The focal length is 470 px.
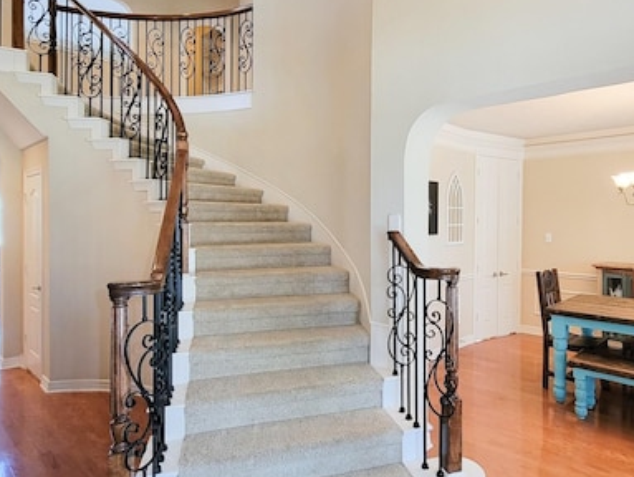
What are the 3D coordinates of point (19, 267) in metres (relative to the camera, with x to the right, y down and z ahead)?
(-3.16, 0.29, 5.48)

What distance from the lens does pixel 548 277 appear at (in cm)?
437

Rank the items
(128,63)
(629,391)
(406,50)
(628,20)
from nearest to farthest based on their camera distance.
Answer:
(628,20) < (406,50) < (629,391) < (128,63)

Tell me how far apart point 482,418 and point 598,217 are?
3467 millimetres

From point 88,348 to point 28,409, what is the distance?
2.08ft

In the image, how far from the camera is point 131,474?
2082 millimetres

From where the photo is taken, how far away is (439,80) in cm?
297

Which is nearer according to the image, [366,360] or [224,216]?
[366,360]

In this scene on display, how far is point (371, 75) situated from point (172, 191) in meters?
1.57

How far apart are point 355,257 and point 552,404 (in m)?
2.17

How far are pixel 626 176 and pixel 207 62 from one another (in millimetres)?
5780

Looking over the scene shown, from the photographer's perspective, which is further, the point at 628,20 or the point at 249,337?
the point at 249,337

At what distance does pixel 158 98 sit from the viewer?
489cm

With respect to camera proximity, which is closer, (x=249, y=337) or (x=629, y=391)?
(x=249, y=337)

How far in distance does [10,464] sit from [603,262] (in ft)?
19.8

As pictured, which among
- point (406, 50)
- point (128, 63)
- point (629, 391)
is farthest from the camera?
point (128, 63)

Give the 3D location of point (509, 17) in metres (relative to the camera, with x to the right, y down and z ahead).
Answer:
(1.16, -1.33, 2.62)

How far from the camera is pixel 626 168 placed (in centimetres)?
536

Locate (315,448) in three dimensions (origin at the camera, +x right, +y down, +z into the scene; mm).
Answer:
(9, 1090, 2520)

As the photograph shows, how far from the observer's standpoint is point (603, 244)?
18.4 ft

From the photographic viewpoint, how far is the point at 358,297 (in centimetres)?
350

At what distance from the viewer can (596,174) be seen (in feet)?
18.5

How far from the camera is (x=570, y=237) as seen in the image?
592 cm
